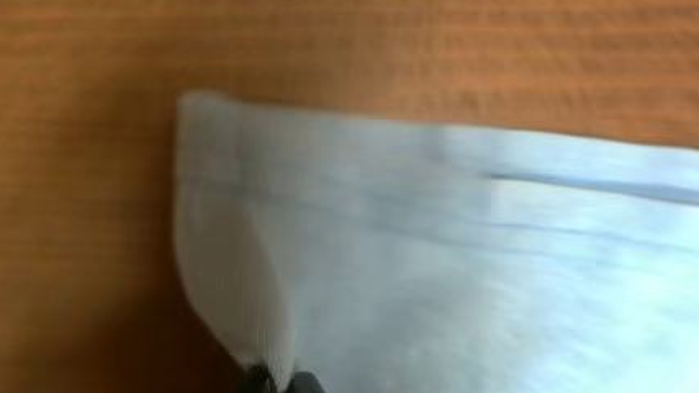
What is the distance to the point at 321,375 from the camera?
0.355 ft

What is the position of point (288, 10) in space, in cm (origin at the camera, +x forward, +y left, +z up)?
(11.3, 1.3, 3.9)

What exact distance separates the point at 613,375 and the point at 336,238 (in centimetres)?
6.4

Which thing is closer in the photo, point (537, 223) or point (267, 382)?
point (267, 382)

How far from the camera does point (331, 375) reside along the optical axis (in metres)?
0.109

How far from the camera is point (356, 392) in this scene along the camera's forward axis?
109mm

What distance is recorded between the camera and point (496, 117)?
118mm

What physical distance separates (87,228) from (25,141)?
22 millimetres

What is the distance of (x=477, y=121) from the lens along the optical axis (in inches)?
4.61

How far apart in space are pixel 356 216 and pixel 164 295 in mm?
43

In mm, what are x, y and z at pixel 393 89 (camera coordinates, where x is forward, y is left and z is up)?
(115, -9, 23)

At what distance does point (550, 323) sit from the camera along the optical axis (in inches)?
4.55

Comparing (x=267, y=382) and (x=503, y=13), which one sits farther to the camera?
(x=503, y=13)

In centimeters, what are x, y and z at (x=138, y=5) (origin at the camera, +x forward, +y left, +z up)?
(10.8, 4.5, 4.0)

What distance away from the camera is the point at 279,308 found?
0.108 metres

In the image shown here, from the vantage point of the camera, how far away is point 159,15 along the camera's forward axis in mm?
109

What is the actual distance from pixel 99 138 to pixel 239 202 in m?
0.032

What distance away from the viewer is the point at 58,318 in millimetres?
102

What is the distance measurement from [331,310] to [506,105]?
2.25 inches
